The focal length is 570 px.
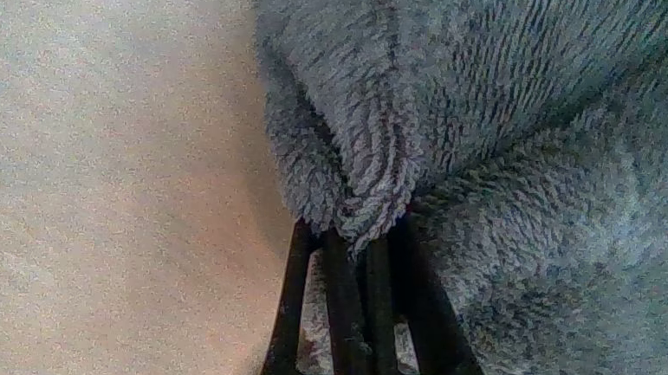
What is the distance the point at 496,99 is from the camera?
158 mm

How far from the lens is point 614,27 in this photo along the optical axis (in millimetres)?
162

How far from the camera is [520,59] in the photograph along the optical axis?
158mm

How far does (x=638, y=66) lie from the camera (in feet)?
0.55

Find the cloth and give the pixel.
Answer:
(527, 171)

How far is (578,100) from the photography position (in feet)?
0.54

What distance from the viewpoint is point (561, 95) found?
162 millimetres
